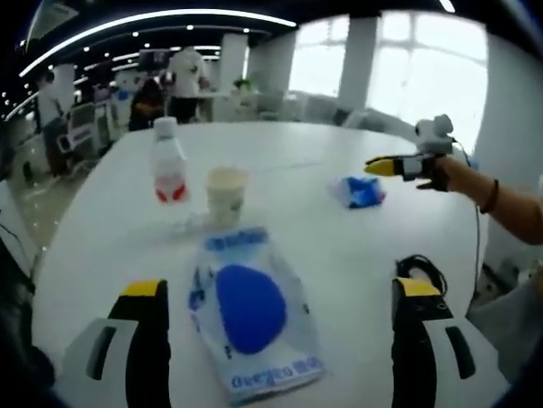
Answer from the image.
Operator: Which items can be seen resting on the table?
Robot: A bottle, a cup, a blue and white packet, a small blue item and a black cable are on the table.
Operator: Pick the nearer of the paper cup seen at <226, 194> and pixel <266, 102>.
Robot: It looks like the paper cup seen at <226, 194> is nearer.
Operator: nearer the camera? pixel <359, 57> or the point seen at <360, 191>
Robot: It's the point seen at <360, 191>.
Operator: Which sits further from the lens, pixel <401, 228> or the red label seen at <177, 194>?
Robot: It's pixel <401, 228>.
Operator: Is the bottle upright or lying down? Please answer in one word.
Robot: Upright
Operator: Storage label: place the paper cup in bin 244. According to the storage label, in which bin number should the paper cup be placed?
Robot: The paper cup should be placed in bin 244.
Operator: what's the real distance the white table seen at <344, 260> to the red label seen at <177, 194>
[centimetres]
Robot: Approximately 26.4cm.
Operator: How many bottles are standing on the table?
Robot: There is one bottle standing on the table.
